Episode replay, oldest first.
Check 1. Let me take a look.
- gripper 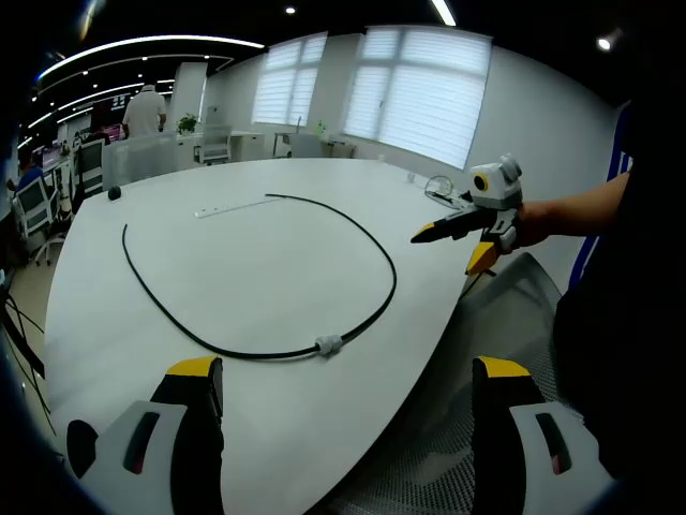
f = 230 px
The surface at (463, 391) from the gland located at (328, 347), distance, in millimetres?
185 mm.

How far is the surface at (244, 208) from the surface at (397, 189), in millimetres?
833 mm.

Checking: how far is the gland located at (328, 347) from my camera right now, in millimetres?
265 mm.

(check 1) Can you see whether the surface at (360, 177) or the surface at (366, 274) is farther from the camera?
The surface at (360, 177).

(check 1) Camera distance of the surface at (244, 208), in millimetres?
576 mm.

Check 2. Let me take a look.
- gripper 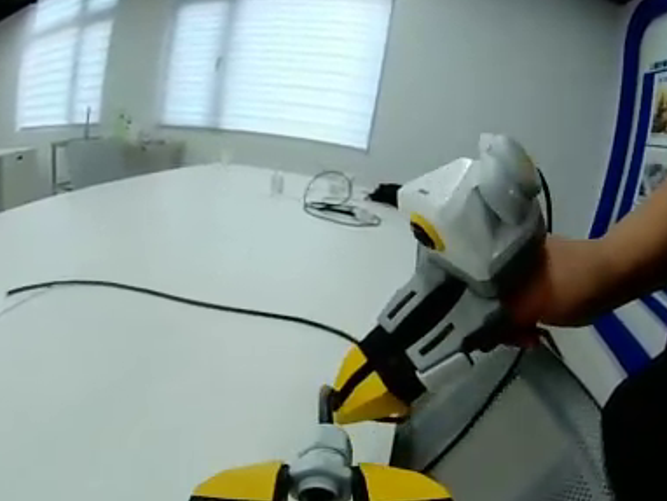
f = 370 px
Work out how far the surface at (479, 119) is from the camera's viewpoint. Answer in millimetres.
2135 mm.

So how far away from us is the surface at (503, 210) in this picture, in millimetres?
179 mm.

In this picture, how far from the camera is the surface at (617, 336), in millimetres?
1430 mm.

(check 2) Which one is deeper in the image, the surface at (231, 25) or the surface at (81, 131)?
The surface at (81, 131).

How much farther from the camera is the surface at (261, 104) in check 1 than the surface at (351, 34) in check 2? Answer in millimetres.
1514 mm.

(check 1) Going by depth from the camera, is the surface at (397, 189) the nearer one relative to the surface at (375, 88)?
Yes.

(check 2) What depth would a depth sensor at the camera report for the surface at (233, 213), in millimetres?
1058 mm.

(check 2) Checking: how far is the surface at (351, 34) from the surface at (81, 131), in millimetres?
2775 mm.

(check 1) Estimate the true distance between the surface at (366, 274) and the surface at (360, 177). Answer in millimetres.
902 mm.

